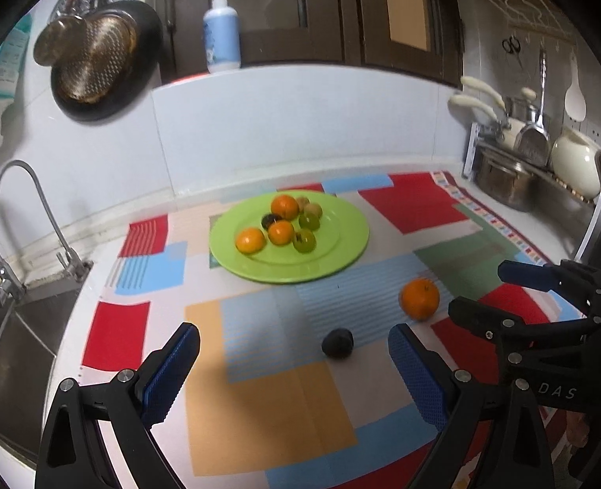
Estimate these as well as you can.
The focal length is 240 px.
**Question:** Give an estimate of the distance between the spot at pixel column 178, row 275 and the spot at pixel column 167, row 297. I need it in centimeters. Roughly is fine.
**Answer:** 4 cm.

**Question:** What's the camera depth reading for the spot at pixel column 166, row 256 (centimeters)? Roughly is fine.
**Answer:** 32 cm.

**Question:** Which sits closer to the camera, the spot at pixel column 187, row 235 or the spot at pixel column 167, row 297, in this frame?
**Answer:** The spot at pixel column 167, row 297.

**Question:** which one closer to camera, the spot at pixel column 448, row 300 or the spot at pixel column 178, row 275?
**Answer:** The spot at pixel column 448, row 300.

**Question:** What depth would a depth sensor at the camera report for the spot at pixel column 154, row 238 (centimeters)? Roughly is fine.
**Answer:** 36 cm.

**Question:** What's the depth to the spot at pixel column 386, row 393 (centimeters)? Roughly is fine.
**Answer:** 16 cm.

